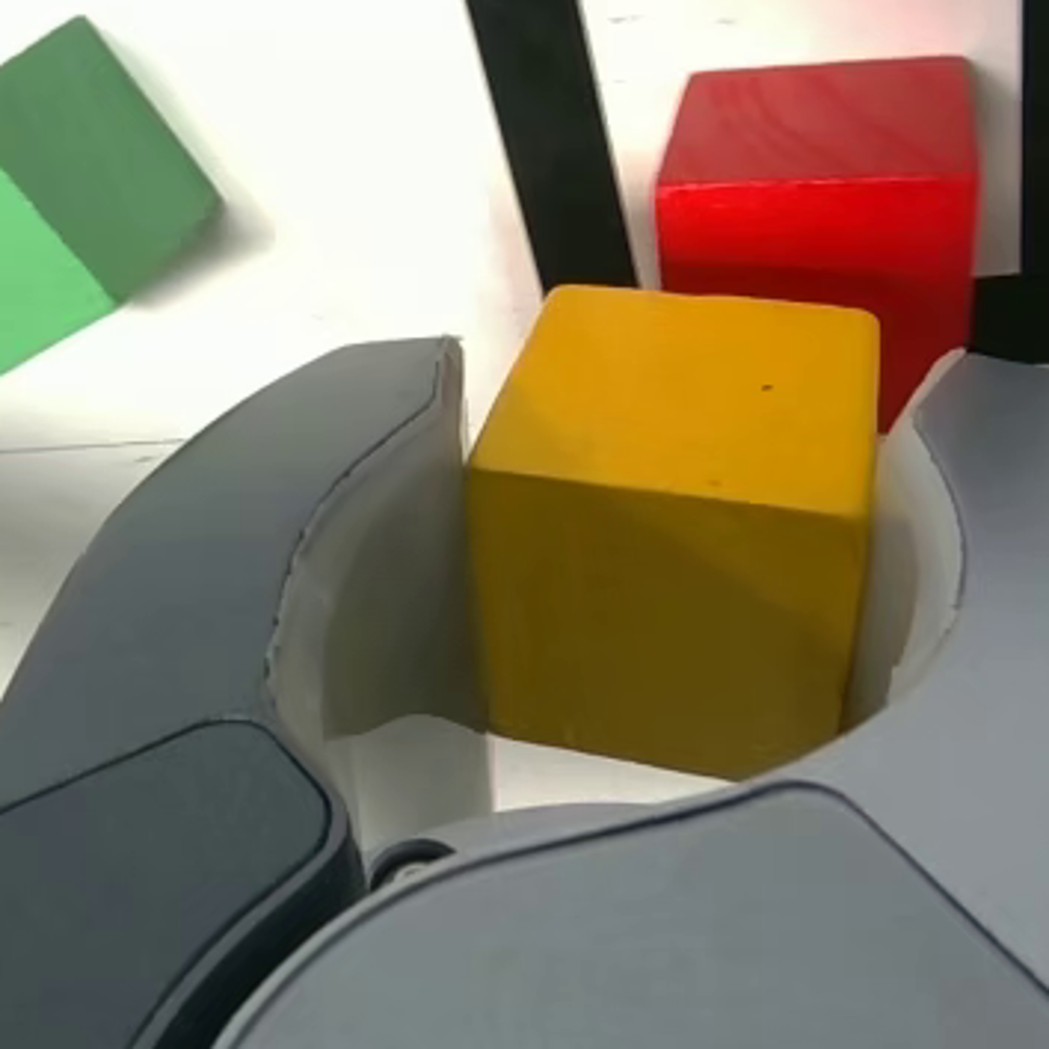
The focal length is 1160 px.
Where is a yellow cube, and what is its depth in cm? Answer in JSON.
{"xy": [674, 457], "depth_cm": 11.0}
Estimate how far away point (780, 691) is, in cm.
11.2
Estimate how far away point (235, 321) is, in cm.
23.5
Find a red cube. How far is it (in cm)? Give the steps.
Pixel: (816, 182)
Edge pixels: (659, 242), (973, 242)
Size in the image = 973 - 659 = 314 px
True size ≈ 3.9 cm
Distance from the camera = focal length · true size / size in the image = 1160 · 3.9 / 314 = 14.4 cm
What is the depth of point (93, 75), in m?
0.198
